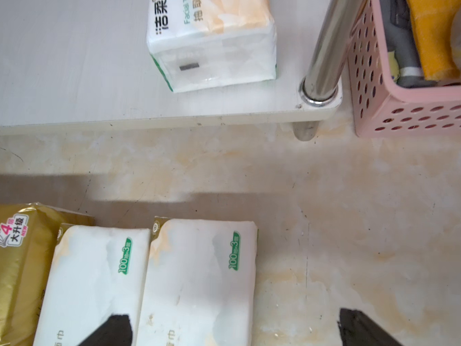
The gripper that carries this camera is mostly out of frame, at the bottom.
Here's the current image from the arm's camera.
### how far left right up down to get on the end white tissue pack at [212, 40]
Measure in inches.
Left by 0.6 inches, up by 4.3 inches.

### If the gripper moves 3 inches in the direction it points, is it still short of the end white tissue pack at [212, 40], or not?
Yes.

